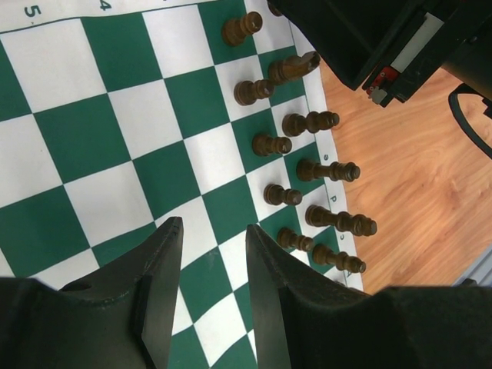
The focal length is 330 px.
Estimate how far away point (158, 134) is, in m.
0.19
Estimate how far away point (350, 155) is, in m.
0.29
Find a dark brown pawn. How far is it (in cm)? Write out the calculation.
Position in the image: (239, 28)
Endpoints: (222, 36), (261, 22)
Apparent size = sqrt((261 - 222)^2 + (36 - 22)^2) = 41 px
Physical size ≈ 2.6 cm
Depth = focal length * physical size / apparent size = 330 * 2.6 / 41 = 20.9 cm
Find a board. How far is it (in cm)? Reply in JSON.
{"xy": [71, 126], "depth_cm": 16.8}
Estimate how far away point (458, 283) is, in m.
0.43
